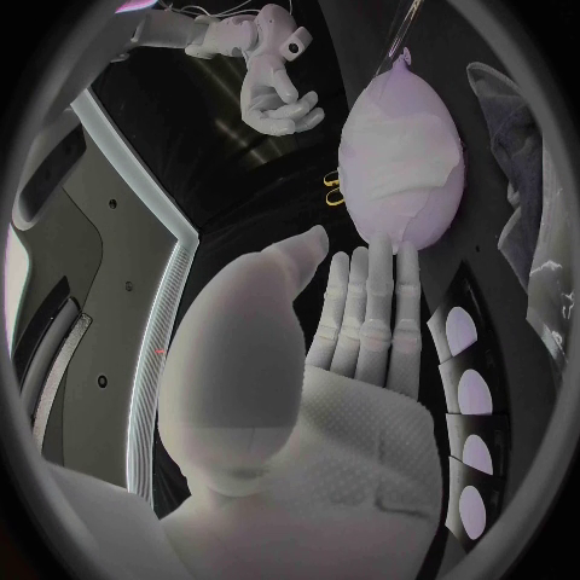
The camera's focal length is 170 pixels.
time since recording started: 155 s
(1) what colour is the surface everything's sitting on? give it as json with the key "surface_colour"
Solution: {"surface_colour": "black"}
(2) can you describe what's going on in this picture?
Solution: a pale robot hand is reaching out toward a light purple balloon that has a thin white sheet stuck on it. another robot hand is on the far side, and there's a row of dark cards with pale ovals plus some grey cloth off to the right.
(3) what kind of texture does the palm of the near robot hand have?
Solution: it's covered in a grid of small raised bumps.
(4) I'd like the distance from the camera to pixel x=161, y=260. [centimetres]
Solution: About 117.5 centimetres.
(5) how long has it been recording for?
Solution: 155 s
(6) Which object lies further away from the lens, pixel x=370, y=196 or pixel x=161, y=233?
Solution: Pixel x=161, y=233.
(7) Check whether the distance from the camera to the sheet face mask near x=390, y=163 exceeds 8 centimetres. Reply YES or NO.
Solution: YES.
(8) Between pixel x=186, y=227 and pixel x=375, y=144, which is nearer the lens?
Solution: Pixel x=375, y=144.
